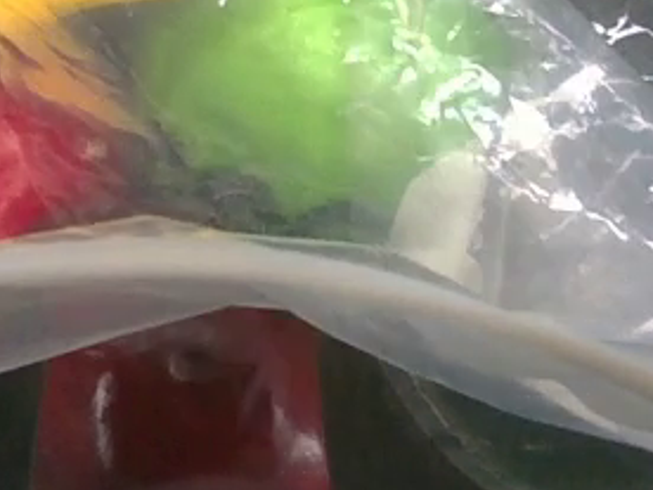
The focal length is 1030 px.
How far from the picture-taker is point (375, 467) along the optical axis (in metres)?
0.106

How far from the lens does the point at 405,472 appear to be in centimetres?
9.1

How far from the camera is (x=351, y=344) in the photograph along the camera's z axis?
0.378 ft

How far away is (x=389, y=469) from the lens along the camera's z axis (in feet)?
0.324

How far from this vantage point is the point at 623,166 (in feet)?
0.867

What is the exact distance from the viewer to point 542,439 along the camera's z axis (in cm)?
8.6

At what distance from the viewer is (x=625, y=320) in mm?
258

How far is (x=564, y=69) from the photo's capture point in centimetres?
26.4

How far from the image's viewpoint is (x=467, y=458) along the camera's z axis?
8.0cm
